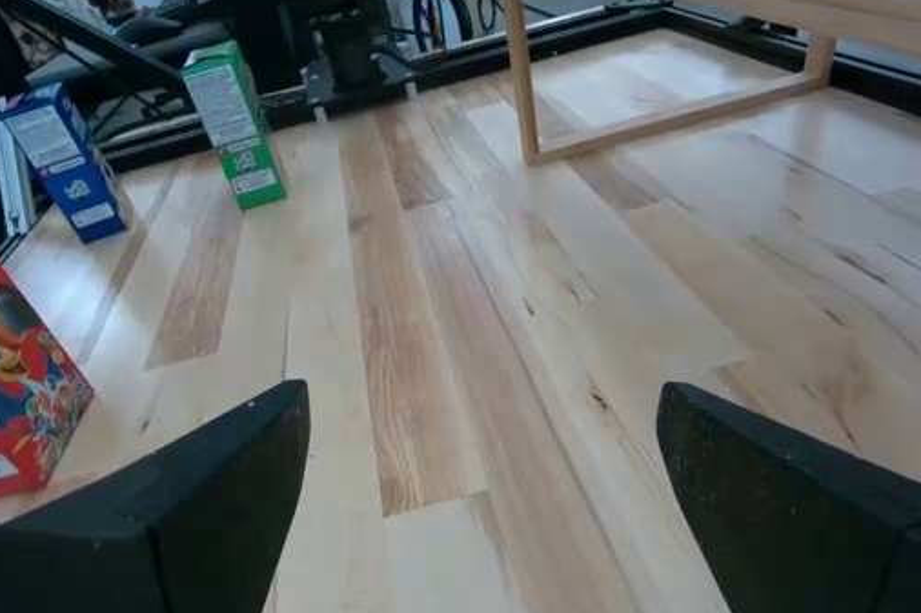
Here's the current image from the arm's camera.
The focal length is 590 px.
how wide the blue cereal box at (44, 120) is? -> Edge to edge, the blue cereal box at (44, 120) spans 2 inches.
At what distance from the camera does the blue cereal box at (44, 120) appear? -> The blue cereal box at (44, 120) appears at a camera distance of 19 inches.
